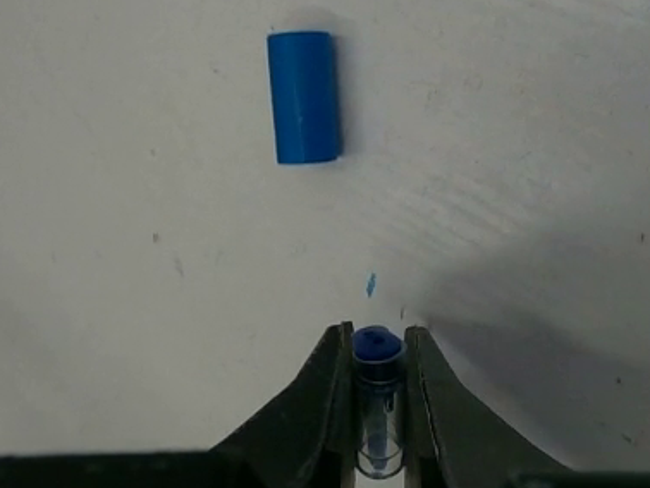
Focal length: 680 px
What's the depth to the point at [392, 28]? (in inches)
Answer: Approx. 6.0 in
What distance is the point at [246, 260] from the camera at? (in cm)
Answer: Approx. 19.4 cm
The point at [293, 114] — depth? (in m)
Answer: Approx. 0.157 m
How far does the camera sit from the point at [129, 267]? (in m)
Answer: Approx. 0.224 m
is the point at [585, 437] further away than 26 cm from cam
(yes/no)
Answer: No
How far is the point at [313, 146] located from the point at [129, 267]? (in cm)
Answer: Approx. 9.3 cm
